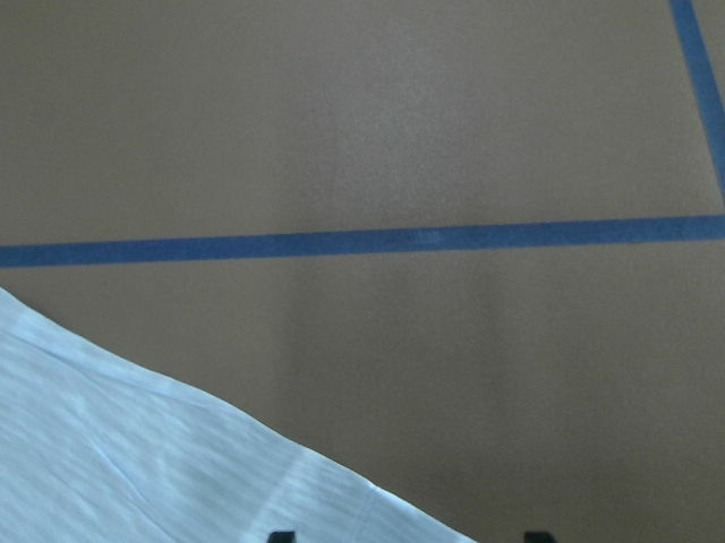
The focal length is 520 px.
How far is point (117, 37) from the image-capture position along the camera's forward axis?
0.26 metres

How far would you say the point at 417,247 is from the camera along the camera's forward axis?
207mm

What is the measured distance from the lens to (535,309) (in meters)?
0.20

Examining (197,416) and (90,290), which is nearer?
(197,416)

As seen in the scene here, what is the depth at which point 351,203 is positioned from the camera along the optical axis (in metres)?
0.21

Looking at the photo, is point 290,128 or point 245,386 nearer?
point 245,386

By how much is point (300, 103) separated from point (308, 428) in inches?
5.48

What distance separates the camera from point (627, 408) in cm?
18.1

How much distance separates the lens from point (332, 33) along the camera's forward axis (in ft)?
0.81

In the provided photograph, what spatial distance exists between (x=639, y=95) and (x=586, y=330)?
108 millimetres

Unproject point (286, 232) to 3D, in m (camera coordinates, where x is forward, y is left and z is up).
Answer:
(0.213, 0.032, 0.015)

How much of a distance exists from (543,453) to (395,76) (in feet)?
0.55

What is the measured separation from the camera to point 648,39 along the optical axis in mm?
231

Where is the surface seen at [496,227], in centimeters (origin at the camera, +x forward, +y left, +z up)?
(20.7, -5.2, 1.7)

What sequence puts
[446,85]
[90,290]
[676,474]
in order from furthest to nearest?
[446,85] → [90,290] → [676,474]

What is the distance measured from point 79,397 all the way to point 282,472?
0.269 ft

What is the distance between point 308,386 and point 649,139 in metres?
0.17

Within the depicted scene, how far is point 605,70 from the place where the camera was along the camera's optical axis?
22.8 centimetres

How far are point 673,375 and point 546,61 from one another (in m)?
0.14

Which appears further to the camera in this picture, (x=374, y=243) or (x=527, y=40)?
(x=527, y=40)

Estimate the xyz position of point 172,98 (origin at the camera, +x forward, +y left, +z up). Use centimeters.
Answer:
(24.0, 8.7, 7.8)

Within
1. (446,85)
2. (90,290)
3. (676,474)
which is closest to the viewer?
(676,474)

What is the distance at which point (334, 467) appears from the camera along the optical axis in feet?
0.59
